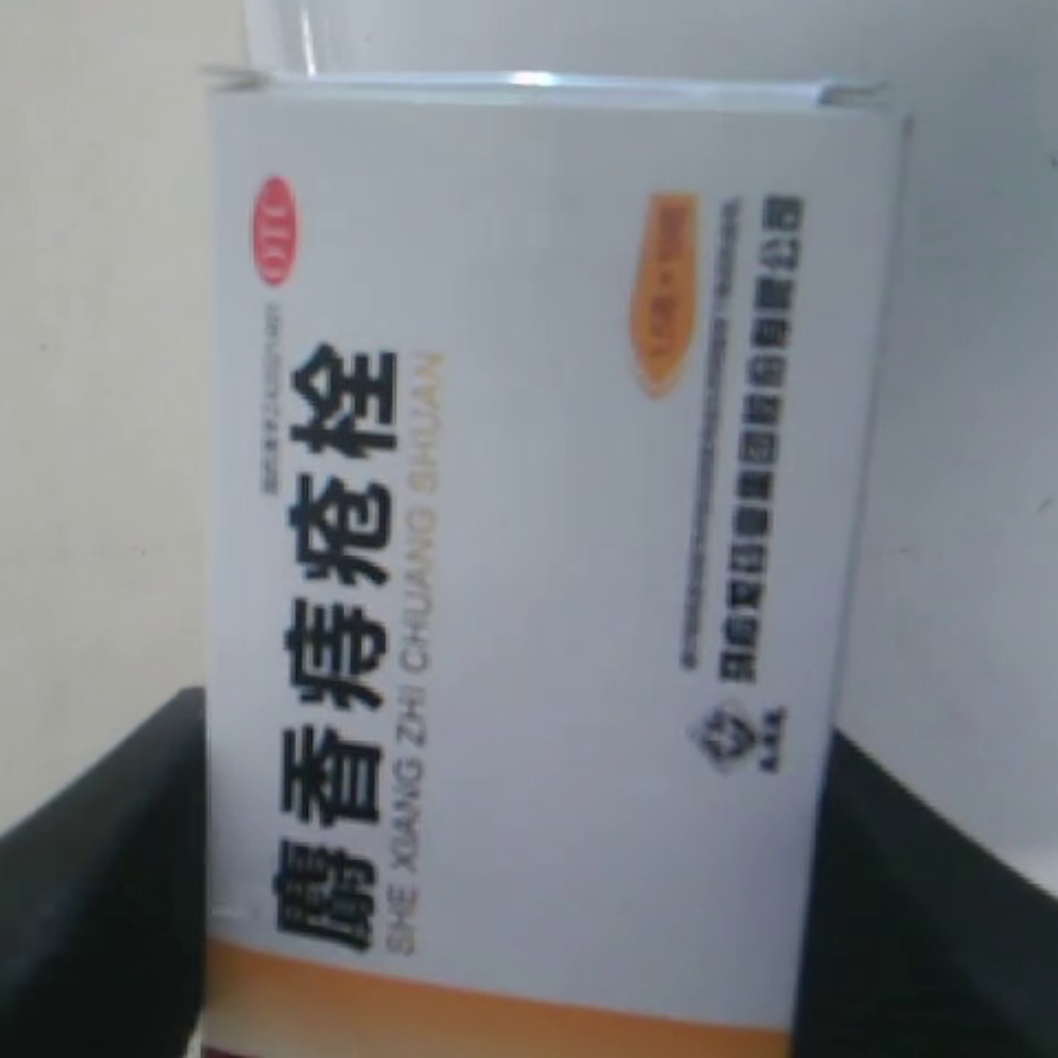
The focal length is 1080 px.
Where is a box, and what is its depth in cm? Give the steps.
Location: (549, 325)
Edge pixels: (213, 565), (850, 569)
Apparent span = √((850 − 213)² + (569 − 565)²) = 637 px
Physical span ≈ 5.6 cm
Depth = focal length × physical span ÷ apparent span = 1080 × 5.6 ÷ 637 = 9.5 cm
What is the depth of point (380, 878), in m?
0.10
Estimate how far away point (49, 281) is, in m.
0.25
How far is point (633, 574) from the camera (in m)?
0.09
